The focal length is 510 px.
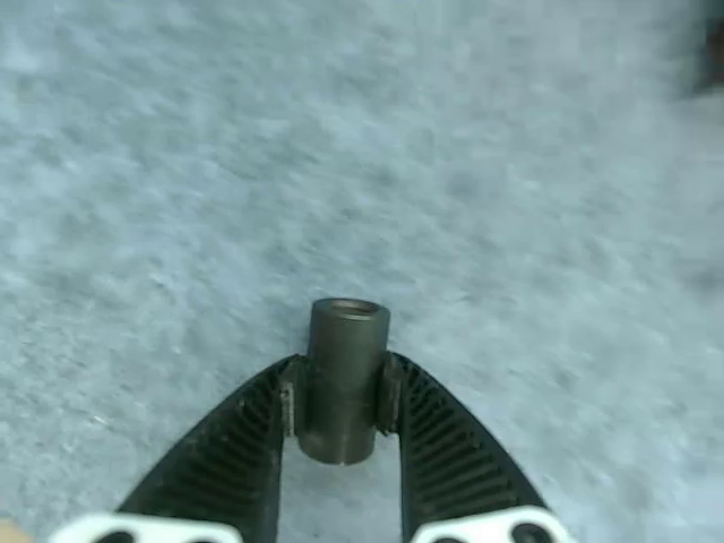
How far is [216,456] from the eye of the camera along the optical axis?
88 millimetres

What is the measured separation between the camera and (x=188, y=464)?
8.6 cm

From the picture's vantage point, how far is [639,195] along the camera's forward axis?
0.119 meters

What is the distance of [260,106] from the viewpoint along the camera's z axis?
0.389 ft

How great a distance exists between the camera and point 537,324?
0.128 metres

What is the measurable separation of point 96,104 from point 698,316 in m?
0.153

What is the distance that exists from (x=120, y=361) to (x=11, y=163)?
0.056 meters

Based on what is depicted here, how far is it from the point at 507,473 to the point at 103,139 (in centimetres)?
11.5

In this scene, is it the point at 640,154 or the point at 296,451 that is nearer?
the point at 640,154

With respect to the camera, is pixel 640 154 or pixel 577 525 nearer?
pixel 640 154

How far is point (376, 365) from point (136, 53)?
0.090 m

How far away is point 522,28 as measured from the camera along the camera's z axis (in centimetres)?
11.1

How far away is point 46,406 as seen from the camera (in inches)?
5.64

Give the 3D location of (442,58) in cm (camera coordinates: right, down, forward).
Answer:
(1.5, -4.7, 11.3)

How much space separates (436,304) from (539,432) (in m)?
0.045

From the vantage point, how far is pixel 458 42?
11.2 centimetres

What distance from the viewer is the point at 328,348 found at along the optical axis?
11.3cm

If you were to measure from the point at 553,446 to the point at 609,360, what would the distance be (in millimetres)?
28

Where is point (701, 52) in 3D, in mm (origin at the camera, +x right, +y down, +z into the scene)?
(71, -47, 110)

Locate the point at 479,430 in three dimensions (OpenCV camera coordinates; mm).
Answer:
(20, 30, 97)

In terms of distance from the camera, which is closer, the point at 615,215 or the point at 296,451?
the point at 615,215
